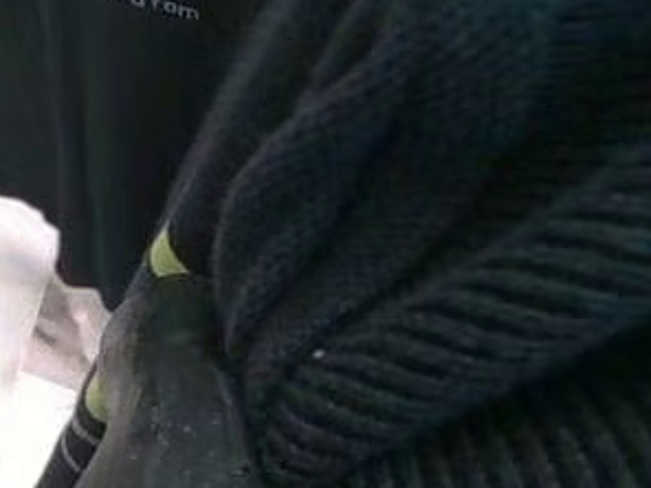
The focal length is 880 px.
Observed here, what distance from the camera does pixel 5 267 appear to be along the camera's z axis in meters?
0.905

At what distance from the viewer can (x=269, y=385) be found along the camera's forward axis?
6.5 cm

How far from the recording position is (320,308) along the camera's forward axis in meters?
0.066

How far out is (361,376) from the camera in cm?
6.1

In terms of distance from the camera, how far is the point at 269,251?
6.8 centimetres

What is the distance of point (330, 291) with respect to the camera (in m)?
0.066

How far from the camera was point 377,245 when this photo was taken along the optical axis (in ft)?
0.214
